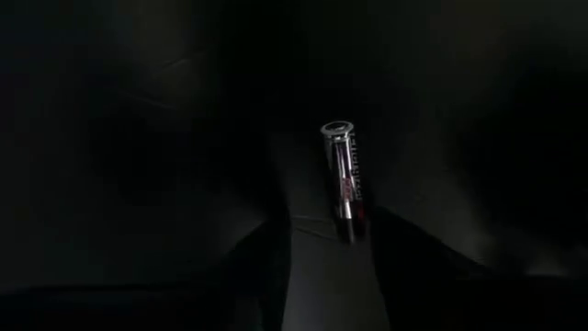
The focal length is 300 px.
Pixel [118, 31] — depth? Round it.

Maybe 7 cm.

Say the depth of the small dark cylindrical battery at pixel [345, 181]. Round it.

The depth is 10 cm.

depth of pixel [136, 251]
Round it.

10 cm, roughly.

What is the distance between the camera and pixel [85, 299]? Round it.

Somewhere near 4 cm.

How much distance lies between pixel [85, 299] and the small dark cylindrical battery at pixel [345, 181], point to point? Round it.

I get 8 cm.

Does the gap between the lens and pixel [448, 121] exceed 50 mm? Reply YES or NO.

YES

